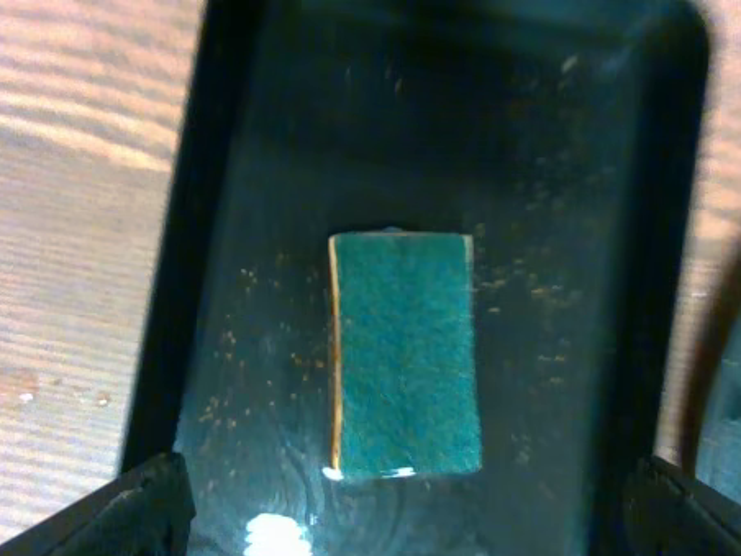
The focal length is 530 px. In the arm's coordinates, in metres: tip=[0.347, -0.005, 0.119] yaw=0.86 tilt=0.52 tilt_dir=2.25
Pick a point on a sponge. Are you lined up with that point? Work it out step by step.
Sponge: at (405, 355)
Spot straight below the gripper: (379, 403)
Gap right in the picture ≈ 0.009 m
Gap up in the picture ≈ 0.018 m
Picture right, in the arm's axes = (cos(yaw), sin(yaw)) = (cos(0.86), sin(0.86)) = (0.652, 0.758)
Picture up, in the arm's axes = (-sin(yaw), cos(yaw)) = (-0.758, 0.652)
Move = gap right × picture right + gap up × picture up = 0.009 × (0.652, 0.758) + 0.018 × (-0.758, 0.652) = (-0.008, 0.019) m
New position = tip + move = (0.347, -0.005) + (-0.008, 0.019) = (0.339, 0.014) m
Length of the move = √((-0.008)² + 0.019²) = 0.021 m
Lined up (within 0.02 m)? 0.021 ≥ 0.02, so no
